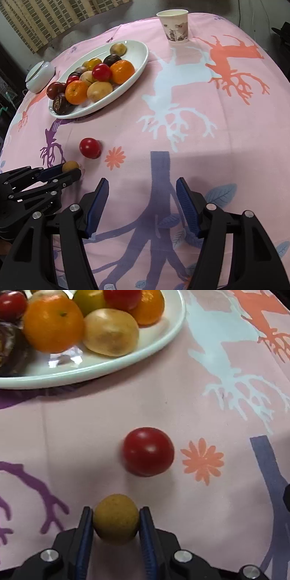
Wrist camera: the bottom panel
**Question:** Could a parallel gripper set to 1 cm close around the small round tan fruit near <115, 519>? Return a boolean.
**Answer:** False

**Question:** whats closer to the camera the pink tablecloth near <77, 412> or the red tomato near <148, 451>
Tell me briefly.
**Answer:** The red tomato.

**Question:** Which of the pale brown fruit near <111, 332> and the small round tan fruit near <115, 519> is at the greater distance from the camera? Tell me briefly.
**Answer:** The pale brown fruit is further.

